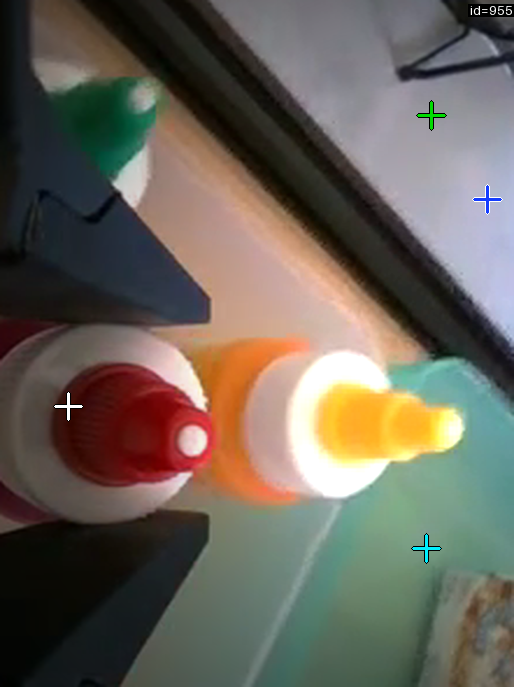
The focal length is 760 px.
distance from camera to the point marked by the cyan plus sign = 0.285 m
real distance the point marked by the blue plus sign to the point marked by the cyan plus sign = 1.467 m
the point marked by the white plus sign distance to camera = 0.088 m
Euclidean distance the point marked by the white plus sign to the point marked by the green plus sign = 1.569 m
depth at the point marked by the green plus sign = 1.533 m
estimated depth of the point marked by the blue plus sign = 1.627 m
